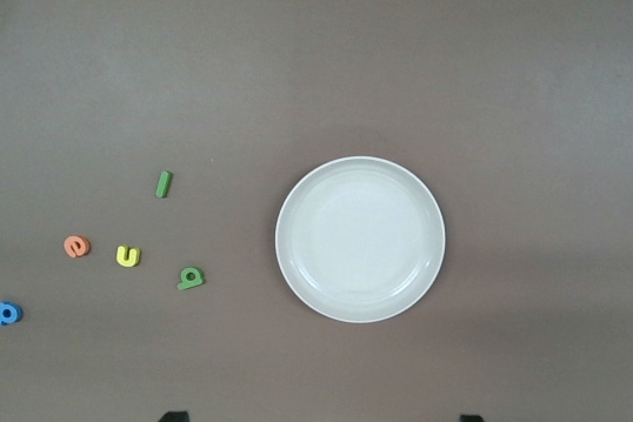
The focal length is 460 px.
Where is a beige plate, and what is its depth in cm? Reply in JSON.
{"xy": [360, 239], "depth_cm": 55.2}
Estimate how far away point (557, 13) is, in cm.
50.6
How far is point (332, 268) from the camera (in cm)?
55.8
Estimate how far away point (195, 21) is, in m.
0.50
